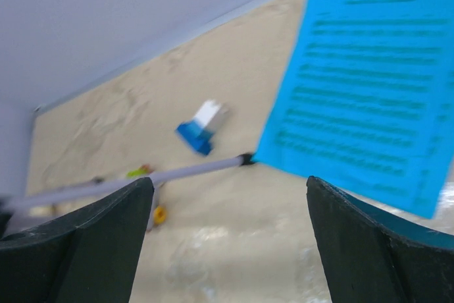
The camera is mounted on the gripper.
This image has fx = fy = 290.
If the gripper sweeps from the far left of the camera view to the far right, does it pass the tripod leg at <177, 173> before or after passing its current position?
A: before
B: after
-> A: before
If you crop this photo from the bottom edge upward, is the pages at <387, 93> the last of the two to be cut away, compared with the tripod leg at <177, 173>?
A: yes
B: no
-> A: yes
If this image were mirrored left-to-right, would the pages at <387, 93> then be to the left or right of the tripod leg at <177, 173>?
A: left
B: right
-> A: left
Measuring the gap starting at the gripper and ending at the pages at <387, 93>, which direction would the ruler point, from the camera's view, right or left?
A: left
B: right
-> B: right
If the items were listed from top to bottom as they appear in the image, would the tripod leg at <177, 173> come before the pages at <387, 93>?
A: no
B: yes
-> A: no
